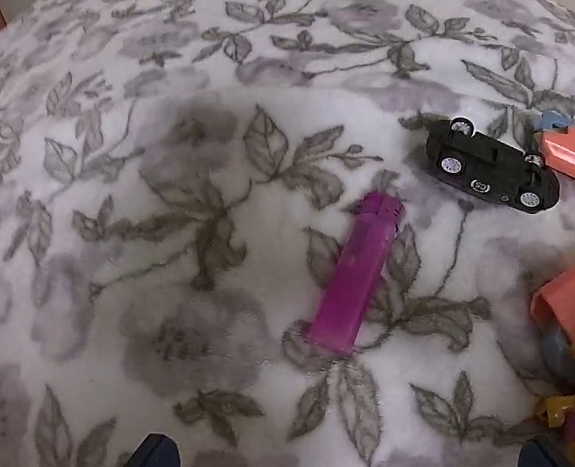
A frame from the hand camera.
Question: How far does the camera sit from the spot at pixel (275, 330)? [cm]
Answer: Around 17.5 centimeters.

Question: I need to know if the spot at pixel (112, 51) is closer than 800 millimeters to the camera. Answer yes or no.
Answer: Yes.

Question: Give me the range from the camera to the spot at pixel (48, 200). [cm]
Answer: Looks like 23.2 centimeters.

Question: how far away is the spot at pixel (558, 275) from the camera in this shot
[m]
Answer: That's 0.160 meters.

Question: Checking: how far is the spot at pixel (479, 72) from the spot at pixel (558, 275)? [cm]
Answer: Around 16.6 centimeters, point to point.

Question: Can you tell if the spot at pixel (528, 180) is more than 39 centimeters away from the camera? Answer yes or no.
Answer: No.

